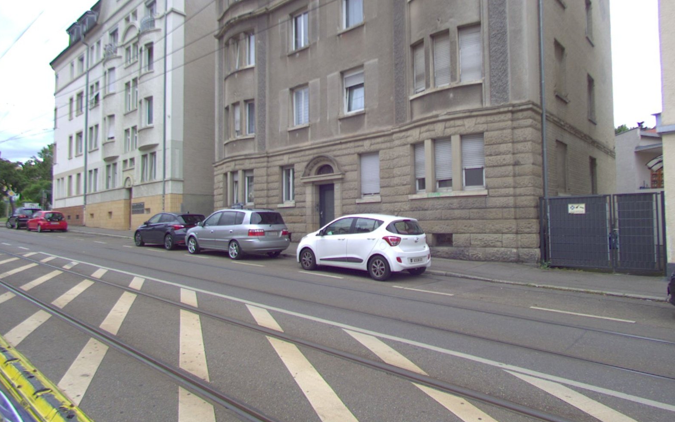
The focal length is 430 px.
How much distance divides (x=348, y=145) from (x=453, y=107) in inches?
182

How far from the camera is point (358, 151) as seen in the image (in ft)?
51.4

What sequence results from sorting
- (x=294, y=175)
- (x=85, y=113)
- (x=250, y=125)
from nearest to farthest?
(x=294, y=175) < (x=250, y=125) < (x=85, y=113)

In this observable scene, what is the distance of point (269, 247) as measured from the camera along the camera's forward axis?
13312 mm

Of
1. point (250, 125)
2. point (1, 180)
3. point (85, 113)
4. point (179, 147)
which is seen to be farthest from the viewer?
point (1, 180)

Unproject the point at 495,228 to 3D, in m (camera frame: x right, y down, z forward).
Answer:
(4.43, 0.47, 11.80)

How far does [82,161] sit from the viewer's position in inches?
1399

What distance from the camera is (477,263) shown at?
11.9 m

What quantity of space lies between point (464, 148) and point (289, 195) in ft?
29.5

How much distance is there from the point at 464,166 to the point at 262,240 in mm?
6503

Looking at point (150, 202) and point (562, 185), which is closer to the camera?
point (562, 185)

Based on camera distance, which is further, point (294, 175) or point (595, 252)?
point (294, 175)

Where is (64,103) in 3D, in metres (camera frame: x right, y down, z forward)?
(-24.60, -9.43, 39.39)

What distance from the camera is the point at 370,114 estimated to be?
15.3 meters

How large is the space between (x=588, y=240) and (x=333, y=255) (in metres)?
6.48

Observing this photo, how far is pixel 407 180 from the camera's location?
13893mm

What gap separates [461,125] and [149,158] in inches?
826

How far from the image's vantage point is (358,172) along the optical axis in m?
15.7

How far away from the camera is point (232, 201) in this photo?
20687 millimetres

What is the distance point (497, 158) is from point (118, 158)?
2686 cm

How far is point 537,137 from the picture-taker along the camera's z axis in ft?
38.0

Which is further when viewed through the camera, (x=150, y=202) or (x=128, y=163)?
(x=128, y=163)

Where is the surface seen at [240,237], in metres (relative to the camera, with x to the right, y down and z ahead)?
(-2.95, 0.78, 13.26)
